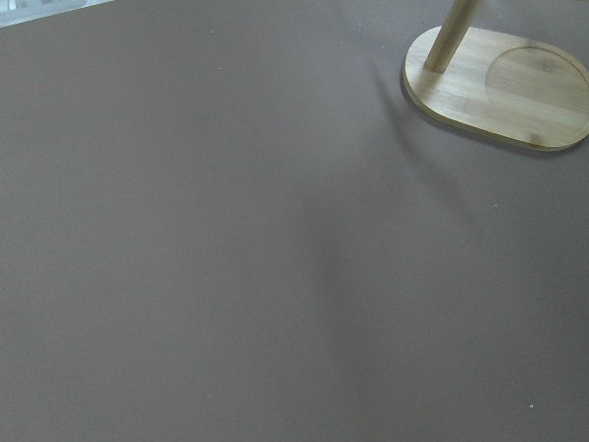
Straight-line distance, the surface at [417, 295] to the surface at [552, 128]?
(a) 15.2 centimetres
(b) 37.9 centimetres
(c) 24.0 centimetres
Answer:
(c)
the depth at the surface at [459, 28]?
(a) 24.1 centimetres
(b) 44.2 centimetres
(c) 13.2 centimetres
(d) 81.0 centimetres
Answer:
(b)
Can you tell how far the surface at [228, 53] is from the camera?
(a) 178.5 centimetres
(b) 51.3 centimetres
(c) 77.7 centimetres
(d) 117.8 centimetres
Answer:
(b)
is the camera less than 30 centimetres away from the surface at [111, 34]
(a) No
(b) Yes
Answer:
(a)
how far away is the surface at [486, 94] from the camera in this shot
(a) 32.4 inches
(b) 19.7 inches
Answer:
(b)
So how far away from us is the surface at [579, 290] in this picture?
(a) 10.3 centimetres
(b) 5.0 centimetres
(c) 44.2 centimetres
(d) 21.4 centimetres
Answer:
(c)
